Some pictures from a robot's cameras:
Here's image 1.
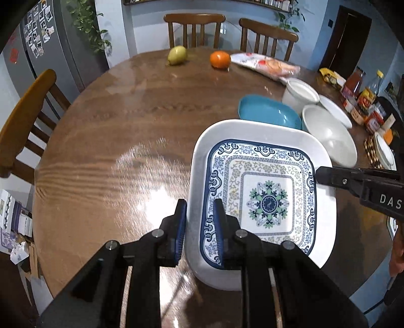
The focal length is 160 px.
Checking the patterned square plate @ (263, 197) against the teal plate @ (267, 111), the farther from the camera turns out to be the teal plate.
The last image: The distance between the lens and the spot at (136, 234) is 0.169 m.
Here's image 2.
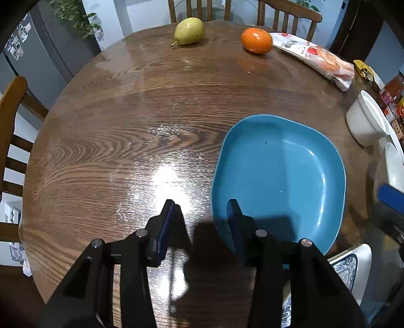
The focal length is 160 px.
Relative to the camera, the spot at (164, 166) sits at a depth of 0.146 m.
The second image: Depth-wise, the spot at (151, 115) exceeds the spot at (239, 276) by 0.062 m.
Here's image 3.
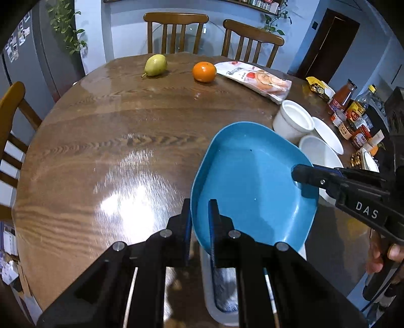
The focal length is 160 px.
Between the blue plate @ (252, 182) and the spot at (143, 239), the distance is 0.149 m.
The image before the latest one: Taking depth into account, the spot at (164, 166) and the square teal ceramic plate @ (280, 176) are 0.112 m apart.
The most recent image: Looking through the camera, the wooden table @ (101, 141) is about 0.230 m away.
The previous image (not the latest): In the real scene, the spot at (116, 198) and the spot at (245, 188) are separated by 0.123 m, point to point.
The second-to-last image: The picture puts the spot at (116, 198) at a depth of 0.133 m.
